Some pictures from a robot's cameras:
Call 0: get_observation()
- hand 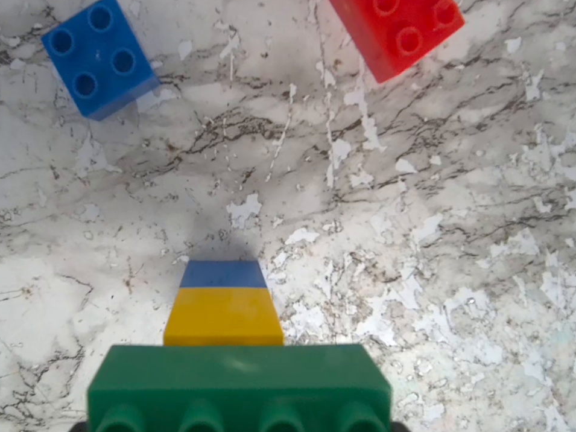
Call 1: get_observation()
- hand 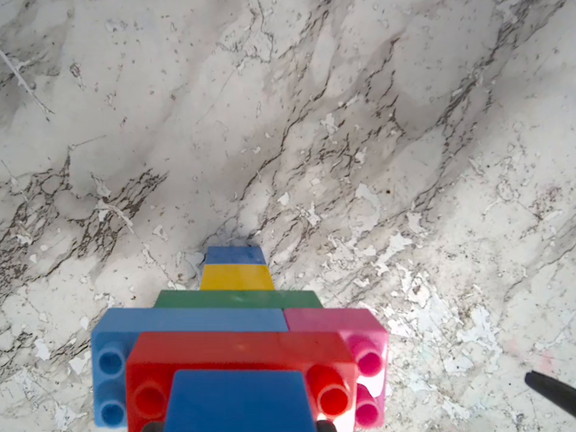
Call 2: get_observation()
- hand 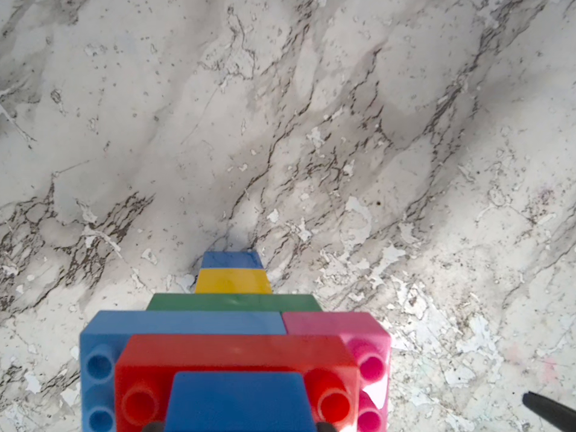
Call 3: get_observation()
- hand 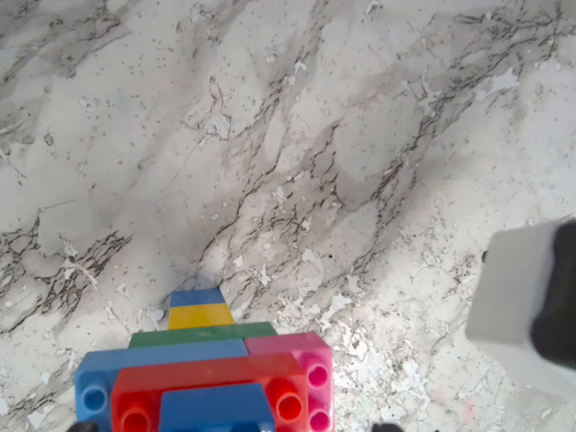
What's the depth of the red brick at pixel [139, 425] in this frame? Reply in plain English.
Somewhere near 4.5in.
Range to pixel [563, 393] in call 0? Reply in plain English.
Pixel [563, 393] in call 0 sits about 8.4in away.
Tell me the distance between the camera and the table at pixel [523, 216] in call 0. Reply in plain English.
Approximately 7.8in.
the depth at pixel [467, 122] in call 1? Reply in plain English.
10.1in.
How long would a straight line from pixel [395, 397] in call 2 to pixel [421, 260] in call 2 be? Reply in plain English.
About 3.2in, straight-line.
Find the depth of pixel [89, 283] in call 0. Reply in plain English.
The camera is 6.7in from pixel [89, 283] in call 0.
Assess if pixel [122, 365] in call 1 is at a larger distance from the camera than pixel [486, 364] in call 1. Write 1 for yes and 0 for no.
0
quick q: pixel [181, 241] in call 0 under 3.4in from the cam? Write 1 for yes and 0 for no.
0
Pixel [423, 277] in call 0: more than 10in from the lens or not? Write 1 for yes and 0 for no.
0
